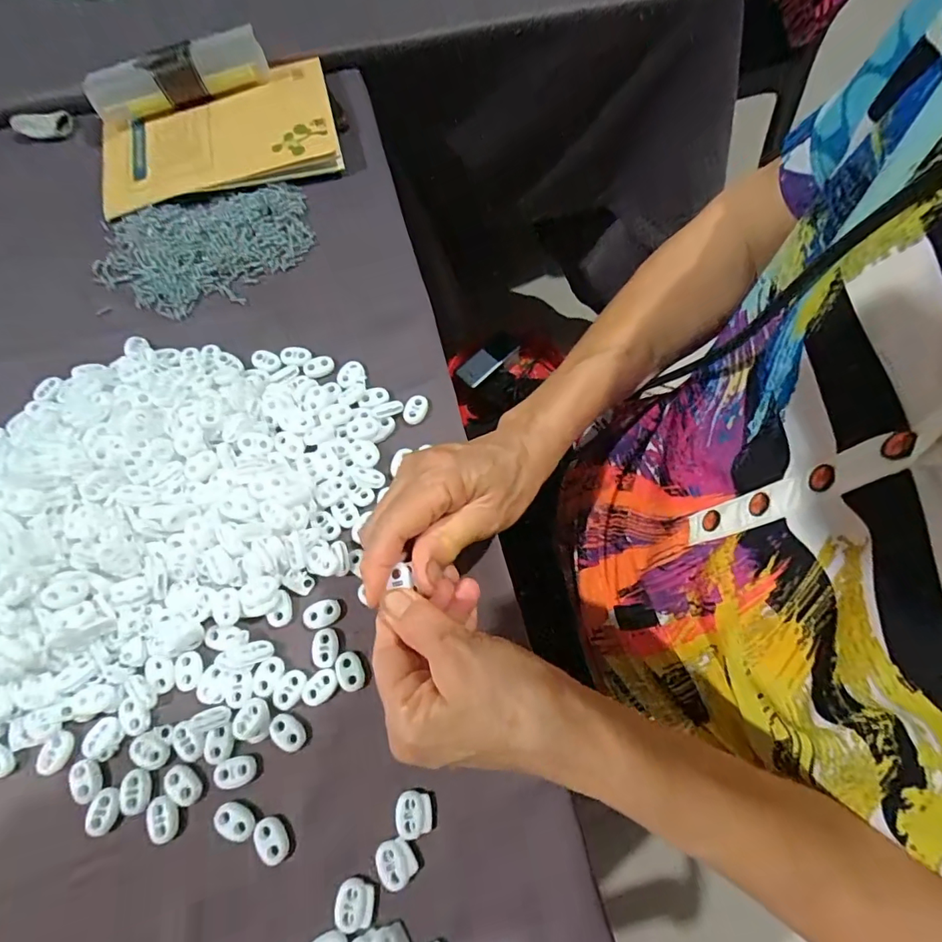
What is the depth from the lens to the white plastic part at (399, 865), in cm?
26.9
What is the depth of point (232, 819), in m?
0.275
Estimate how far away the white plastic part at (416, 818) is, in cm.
27.7
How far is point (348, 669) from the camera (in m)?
0.302
